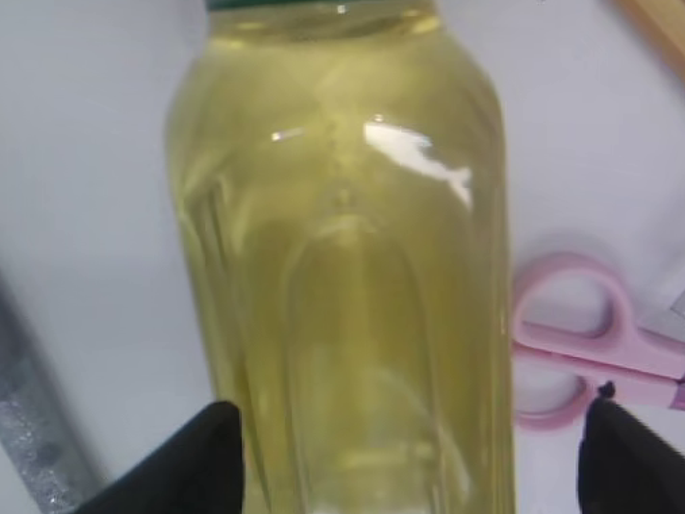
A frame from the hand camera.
the depth at the pink scissors? Give it in metres. Leave out the unit.

0.18

the depth at the silver glue pen? Give it in metres. Leave out the unit.

0.16

In which lateral direction, left or right, does the silver glue pen sit relative to the gripper?

left

